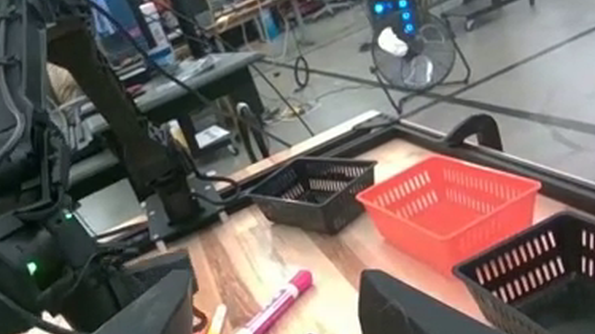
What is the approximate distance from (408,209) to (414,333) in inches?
21.52

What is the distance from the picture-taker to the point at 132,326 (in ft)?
0.246

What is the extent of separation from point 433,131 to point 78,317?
1.945 feet

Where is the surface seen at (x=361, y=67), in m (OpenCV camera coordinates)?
(0.498, -0.790, 4.318)

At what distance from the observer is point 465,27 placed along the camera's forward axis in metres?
4.728

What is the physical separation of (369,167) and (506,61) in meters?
3.402

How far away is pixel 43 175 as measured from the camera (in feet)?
1.179

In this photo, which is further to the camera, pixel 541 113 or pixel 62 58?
pixel 541 113

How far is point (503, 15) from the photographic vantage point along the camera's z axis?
15.777 ft

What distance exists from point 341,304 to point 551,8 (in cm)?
460.6

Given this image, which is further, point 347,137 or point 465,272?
point 347,137

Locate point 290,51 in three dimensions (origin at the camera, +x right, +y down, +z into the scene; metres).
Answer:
(-0.082, -1.060, 4.897)

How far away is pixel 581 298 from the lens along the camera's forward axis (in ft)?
1.422

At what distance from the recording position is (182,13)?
1.662 m

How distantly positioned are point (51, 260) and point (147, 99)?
0.966 meters

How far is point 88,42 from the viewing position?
0.576m

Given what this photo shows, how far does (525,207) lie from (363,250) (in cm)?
17.5

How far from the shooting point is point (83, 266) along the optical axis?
0.372m

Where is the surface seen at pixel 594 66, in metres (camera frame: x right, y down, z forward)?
(1.644, -0.558, 3.183)

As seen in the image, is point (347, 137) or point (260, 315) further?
point (347, 137)

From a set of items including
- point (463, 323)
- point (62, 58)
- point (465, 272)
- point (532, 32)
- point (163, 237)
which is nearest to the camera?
point (463, 323)

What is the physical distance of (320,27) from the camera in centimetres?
479.3

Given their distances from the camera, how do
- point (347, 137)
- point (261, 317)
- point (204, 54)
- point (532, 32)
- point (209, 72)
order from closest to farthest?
1. point (261, 317)
2. point (347, 137)
3. point (209, 72)
4. point (204, 54)
5. point (532, 32)
